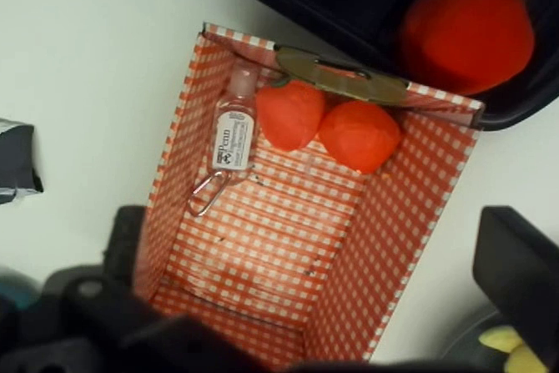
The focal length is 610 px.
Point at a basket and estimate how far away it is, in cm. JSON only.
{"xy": [286, 268], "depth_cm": 51.5}
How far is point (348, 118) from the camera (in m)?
0.42
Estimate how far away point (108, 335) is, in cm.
10.0
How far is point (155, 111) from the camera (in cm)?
50.0
